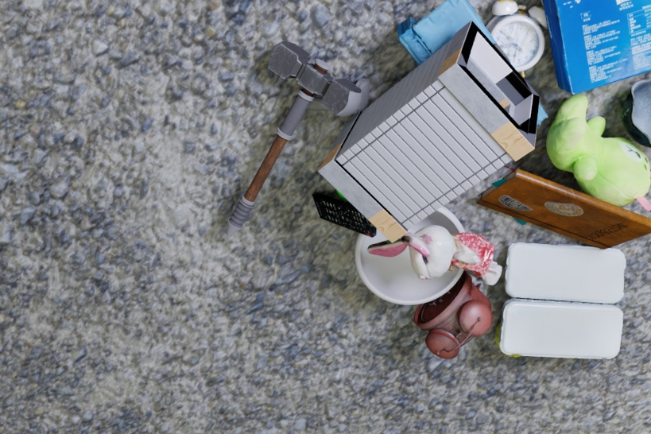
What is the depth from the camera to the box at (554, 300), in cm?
119.9
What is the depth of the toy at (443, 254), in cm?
107.0
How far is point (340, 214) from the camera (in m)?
1.108
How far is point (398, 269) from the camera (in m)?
1.118
